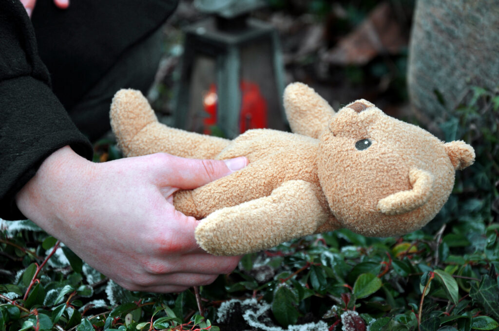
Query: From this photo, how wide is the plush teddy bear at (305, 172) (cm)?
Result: 10.1 cm
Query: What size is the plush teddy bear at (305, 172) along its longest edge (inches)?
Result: 9.4 in
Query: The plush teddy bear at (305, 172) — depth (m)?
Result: 0.481 m
